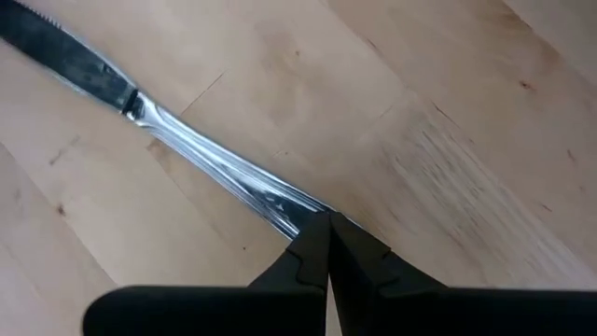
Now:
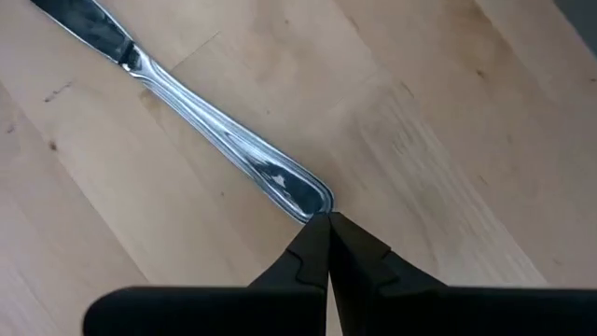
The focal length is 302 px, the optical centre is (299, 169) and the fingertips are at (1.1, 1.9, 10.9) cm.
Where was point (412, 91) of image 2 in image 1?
[446, 111]
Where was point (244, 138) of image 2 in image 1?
[254, 175]
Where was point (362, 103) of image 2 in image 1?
[390, 131]
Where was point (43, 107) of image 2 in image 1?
[48, 170]
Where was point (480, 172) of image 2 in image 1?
[538, 197]
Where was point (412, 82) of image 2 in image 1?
[445, 102]
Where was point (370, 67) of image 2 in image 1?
[396, 92]
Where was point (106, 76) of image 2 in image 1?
[112, 129]
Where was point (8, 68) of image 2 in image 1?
[9, 130]
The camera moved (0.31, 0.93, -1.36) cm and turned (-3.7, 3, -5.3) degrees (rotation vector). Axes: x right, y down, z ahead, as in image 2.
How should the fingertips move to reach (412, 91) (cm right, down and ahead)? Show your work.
Same point in image 1: (446, 111)
Lens distortion: small
With the camera's turn undone = (446, 111) rotated by (3.7, -3, 5.3) degrees = (434, 105)
Parallax in x = 434 - 412 = 22 px
Pixels from centre = 434 - 299 = 135 px
Depth = (focal length * move right - pixels from centre * move ahead) / parallax = (302 * 0.31 - 135 * (-1.36)) / 22 = (93.62 - (-183.6)) / 22 = 277.22 / 22 = 12.6 cm
Right of the camera = (x - centre x) * depth / focal length = (412 - 299) * 12.6 / 302 = 4.7 cm
Down from the camera = (y - centre y) * depth / focal length = (91 - 169) * 12.6 / 302 = -3.3 cm
From the fingertips = (right, down, depth) - fingertips = (4.7, -3.3, 12.6) - (1.1, 1.9, 10.9) = (3.6, -5.2, 1.7) cm
Is that point where the fingertips would close? no
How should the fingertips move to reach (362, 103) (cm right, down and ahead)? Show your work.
Same point in image 1: (390, 131)
Lens distortion: small
With the camera's turn undone = (390, 131) rotated by (3.7, -3, 5.3) degrees = (378, 120)
Parallax in y = 120 - 103 = 17 px
Pixels from centre = 120 - 169 = -49 px
Depth = (focal length * move down - pixels from centre * move ahead) / parallax = (302 * 0.93 - (-49) * (-1.36)) / 17 = (280.86 - 66.64) / 17 = 214.22 / 17 = 12.6 cm
Right of the camera = (x - centre x) * depth / focal length = (362 - 299) * 12.6 / 302 = 2.6 cm
Down from the camera = (y - centre y) * depth / focal length = (103 - 169) * 12.6 / 302 = -2.8 cm
From the fingertips = (right, down, depth) - fingertips = (2.6, -2.8, 12.6) - (1.1, 1.9, 10.9) = (1.5, -4.7, 1.7) cm
Is that point where the fingertips would close? no
